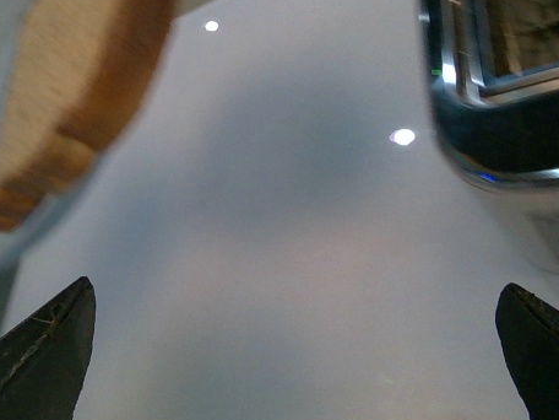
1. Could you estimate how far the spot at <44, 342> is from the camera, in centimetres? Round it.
8 cm.
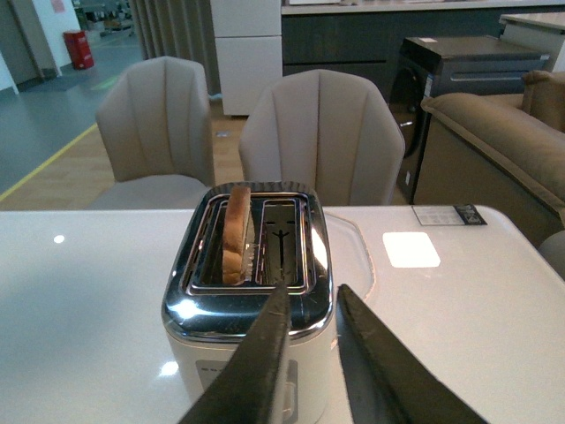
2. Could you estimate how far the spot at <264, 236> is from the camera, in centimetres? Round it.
42 cm.
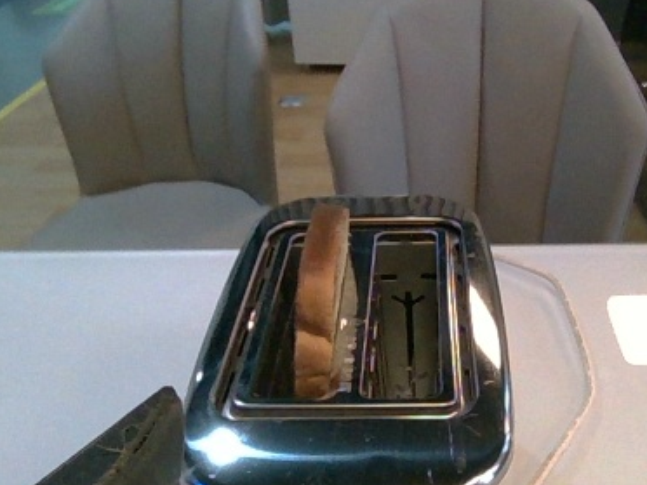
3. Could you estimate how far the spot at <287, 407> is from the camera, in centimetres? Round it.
31 cm.
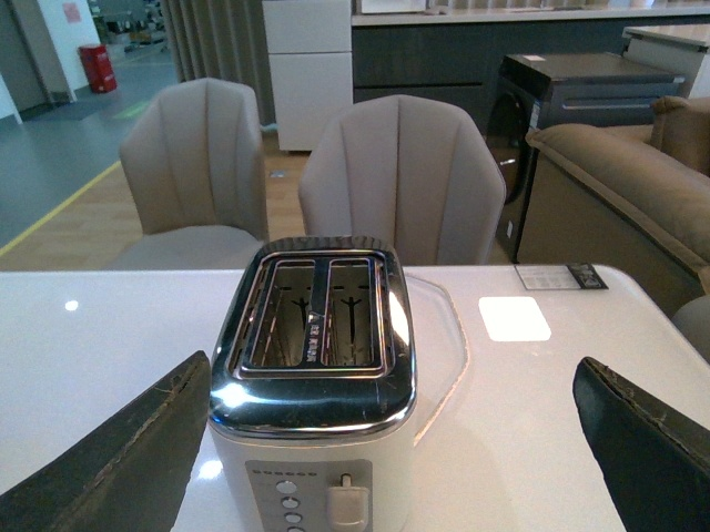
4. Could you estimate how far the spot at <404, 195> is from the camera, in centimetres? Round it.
114 cm.
